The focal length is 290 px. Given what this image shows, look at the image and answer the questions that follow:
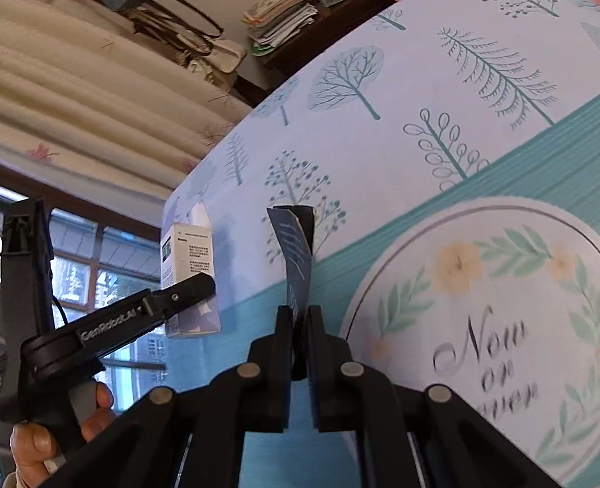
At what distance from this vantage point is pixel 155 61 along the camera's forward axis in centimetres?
53.0

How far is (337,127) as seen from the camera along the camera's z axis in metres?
0.243

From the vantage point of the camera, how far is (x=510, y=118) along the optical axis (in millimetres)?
142

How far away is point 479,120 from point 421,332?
15.0 cm

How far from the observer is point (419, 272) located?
0.546ft

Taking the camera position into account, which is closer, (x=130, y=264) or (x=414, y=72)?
(x=414, y=72)

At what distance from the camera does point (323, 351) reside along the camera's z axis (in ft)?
0.274

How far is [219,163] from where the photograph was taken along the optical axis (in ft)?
1.196

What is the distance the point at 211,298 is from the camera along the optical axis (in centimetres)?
20.7

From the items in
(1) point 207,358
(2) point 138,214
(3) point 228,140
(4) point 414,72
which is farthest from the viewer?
(2) point 138,214

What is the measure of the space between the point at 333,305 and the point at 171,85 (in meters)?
0.664

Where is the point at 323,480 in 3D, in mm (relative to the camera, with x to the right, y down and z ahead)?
(18, 178, 159)

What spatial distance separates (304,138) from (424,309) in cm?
19.3

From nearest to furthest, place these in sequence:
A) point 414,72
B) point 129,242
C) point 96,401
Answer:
point 96,401
point 414,72
point 129,242

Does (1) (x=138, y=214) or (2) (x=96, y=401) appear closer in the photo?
(2) (x=96, y=401)

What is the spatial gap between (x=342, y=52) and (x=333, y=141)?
0.131m

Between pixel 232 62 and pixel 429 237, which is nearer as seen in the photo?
pixel 429 237

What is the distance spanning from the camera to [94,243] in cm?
57.5

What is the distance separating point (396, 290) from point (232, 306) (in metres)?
0.165

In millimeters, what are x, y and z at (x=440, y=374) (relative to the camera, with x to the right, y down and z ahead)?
(82, 77, 139)

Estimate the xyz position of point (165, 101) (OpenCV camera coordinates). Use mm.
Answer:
(-318, -334, 557)

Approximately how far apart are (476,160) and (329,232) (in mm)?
122

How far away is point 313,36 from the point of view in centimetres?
69.6
